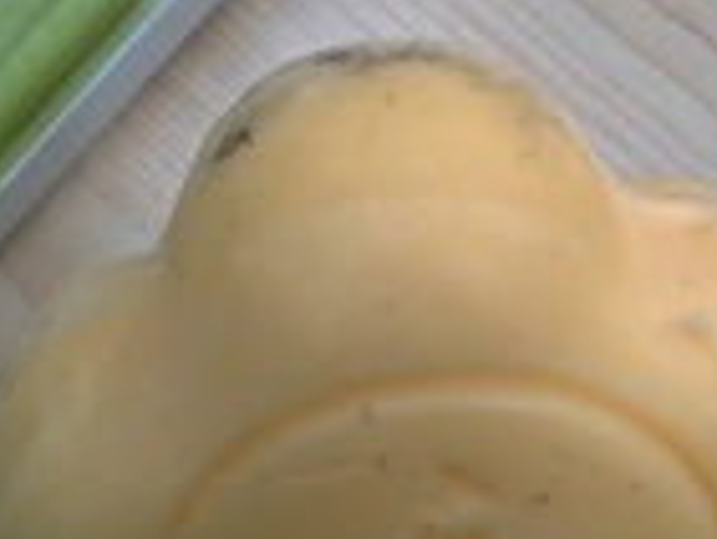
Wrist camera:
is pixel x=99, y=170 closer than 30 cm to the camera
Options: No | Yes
Yes
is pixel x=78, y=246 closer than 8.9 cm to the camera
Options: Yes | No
No
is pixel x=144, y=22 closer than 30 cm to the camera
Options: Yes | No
Yes
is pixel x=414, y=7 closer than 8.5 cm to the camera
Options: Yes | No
No
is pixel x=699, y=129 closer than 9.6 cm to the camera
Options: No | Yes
No
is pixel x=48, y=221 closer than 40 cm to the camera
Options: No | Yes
Yes
